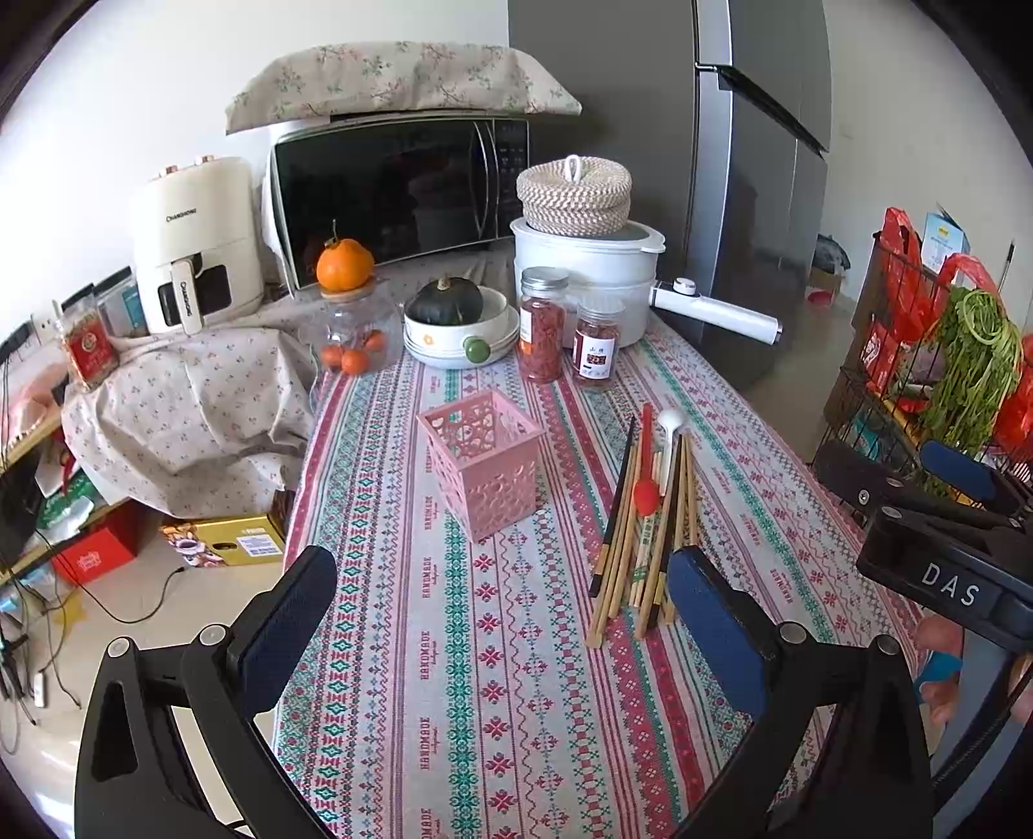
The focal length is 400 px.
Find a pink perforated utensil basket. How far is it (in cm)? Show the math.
Location: (482, 438)
Edges: (469, 397), (514, 522)
Size in the image = √((514 - 469)² + (522 - 397)²) = 133 px
Physical size ≈ 11.8 cm
Depth = focal length × physical size / size in the image = 400 × 11.8 / 133 = 35.5 cm
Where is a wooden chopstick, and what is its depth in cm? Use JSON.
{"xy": [625, 461], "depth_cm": 41.4}
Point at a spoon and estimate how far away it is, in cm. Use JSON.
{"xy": [647, 494], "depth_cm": 36.5}
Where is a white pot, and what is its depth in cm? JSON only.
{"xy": [618, 263], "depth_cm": 48.0}
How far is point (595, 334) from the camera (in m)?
0.461
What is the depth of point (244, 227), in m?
0.485
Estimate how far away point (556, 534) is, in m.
0.349
